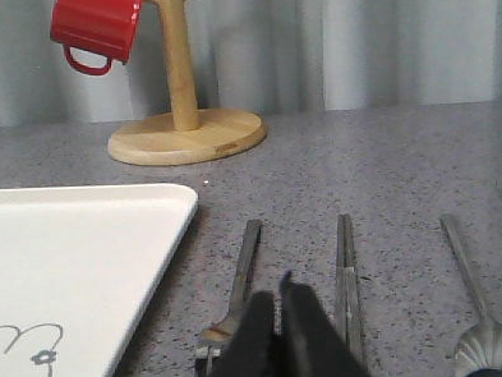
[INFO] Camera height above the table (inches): 7
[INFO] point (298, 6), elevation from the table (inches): 4
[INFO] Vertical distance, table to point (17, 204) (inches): 0
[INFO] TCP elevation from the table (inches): 4
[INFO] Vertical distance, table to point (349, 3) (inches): 4
